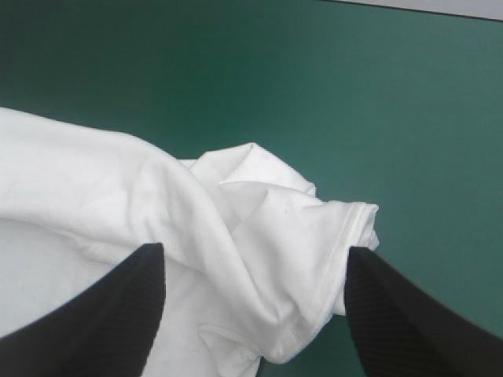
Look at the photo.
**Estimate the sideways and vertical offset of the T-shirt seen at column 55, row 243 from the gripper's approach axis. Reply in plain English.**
You'd move 15.5 centimeters to the left and 9.0 centimeters down.

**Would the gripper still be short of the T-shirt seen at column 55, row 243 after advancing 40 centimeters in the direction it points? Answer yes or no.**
no

